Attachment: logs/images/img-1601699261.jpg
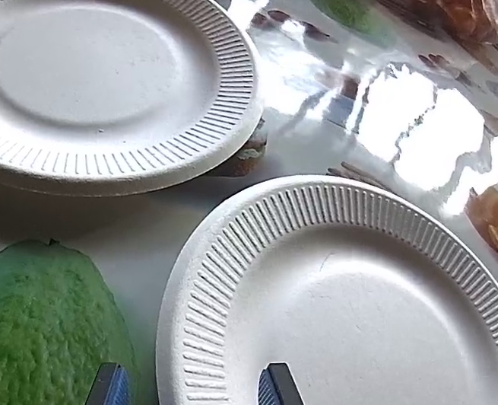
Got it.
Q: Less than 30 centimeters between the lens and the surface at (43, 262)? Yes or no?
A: yes
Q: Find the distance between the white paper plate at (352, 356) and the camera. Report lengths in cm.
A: 17.2
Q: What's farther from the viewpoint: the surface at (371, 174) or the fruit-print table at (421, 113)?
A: fruit-print table at (421, 113)
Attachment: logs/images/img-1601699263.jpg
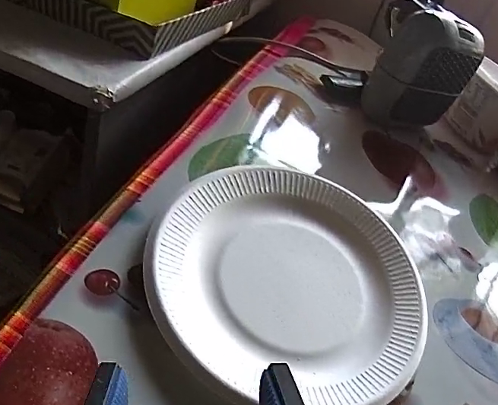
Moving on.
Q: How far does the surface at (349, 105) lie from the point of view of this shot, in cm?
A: 47.7
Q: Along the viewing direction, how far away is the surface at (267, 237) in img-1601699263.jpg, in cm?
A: 29.4
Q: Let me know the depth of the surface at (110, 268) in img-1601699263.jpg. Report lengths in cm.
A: 24.8
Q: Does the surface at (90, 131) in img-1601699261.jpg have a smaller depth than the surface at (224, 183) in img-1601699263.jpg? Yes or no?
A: yes
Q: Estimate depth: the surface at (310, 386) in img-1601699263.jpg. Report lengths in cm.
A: 22.7
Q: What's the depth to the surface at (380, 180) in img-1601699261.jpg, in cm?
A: 24.8
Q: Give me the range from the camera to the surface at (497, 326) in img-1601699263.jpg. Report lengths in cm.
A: 32.1
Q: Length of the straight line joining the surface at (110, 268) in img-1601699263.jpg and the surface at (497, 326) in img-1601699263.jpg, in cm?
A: 28.9
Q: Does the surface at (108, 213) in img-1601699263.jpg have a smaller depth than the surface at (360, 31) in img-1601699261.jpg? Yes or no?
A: yes
